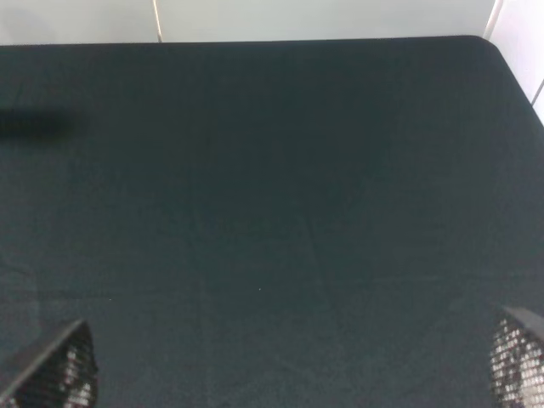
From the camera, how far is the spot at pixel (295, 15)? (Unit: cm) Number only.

66.2

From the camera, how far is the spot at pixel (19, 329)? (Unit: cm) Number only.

40.2

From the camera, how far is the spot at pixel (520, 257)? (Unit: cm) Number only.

47.2

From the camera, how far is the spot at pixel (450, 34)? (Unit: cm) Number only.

70.5

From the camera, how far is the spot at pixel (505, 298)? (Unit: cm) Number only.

44.3

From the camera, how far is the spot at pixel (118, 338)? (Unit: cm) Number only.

40.1

